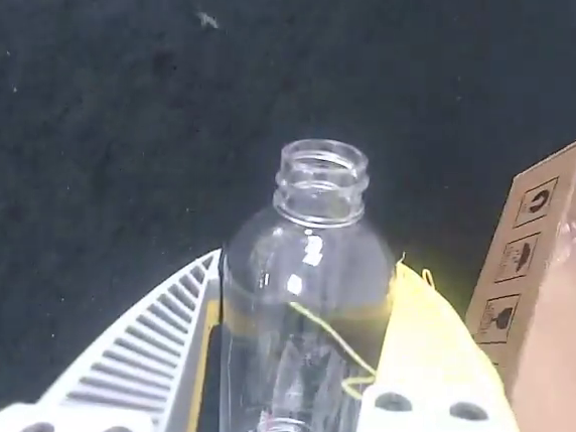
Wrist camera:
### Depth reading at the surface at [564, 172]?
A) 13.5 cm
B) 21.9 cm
B) 21.9 cm

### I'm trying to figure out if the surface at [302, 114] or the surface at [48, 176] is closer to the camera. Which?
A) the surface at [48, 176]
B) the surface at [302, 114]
A) the surface at [48, 176]

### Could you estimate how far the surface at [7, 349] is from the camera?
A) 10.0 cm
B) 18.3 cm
B) 18.3 cm

